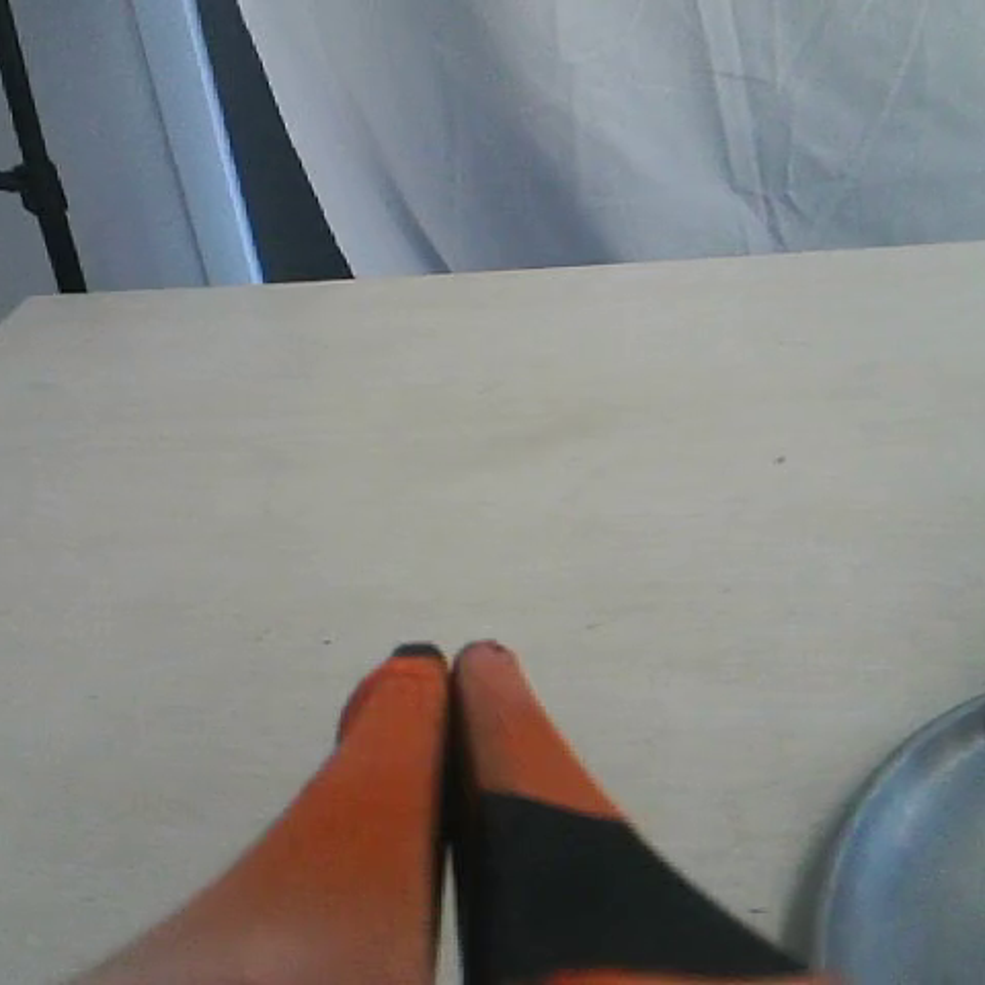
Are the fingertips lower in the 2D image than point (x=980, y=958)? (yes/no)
No
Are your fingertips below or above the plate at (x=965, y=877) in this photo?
Above
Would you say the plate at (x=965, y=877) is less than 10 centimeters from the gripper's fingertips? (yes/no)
No
